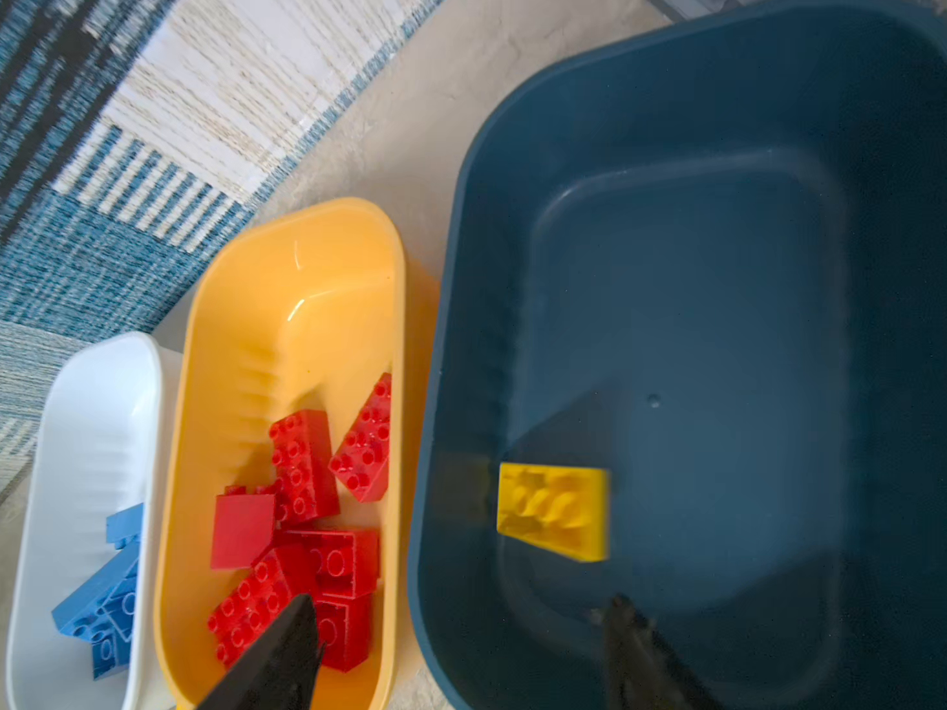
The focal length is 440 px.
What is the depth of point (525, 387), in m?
0.23
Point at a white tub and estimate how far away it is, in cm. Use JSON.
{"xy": [106, 423], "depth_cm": 37.6}
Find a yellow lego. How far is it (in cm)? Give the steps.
Location: (551, 499)
Edges: (498, 509), (607, 516)
Apparent size = sqrt((607 - 498)**2 + (516 - 509)**2) = 109 px
Real size ~ 4.6 cm
Distance from the camera = focal length * real size / apparent size = 440 * 4.6 / 109 = 18.6 cm
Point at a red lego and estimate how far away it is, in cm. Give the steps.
Location: (305, 488)
Edges: (291, 415), (305, 521)
Apparent size = sqrt((305 - 291)**2 + (521 - 415)**2) = 107 px
Real size ~ 6.2 cm
Distance from the camera = focal length * real size / apparent size = 440 * 6.2 / 107 = 25.5 cm
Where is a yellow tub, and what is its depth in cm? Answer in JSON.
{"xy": [313, 310], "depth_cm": 31.0}
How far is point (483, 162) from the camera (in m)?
0.20
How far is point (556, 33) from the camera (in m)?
0.26
